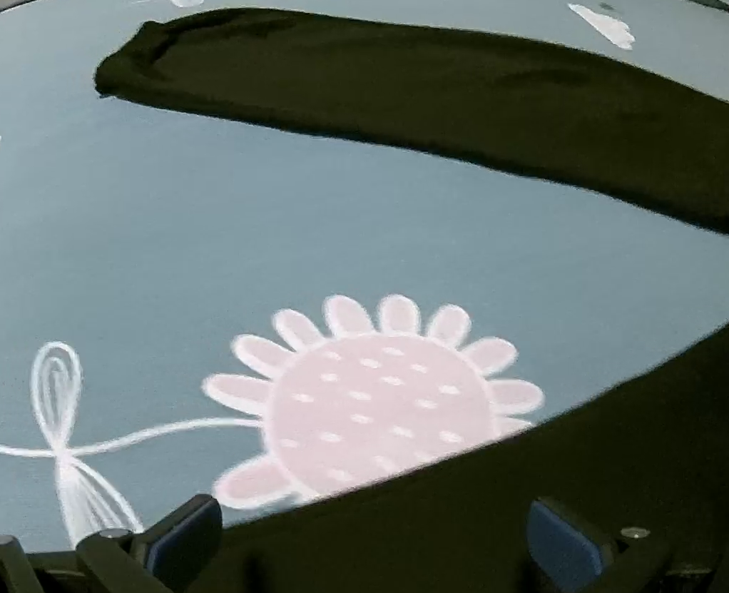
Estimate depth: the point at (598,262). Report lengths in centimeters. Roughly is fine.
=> Approximately 28 centimeters.
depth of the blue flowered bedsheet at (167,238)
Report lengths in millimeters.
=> I'd estimate 276 millimeters.
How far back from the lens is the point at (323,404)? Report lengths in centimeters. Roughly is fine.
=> Depth: 21 centimeters.
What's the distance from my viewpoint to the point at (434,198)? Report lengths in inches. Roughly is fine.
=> 12 inches or so.
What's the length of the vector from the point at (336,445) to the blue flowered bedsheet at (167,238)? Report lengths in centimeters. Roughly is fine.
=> roughly 15 centimeters
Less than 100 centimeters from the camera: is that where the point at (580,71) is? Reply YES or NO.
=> YES
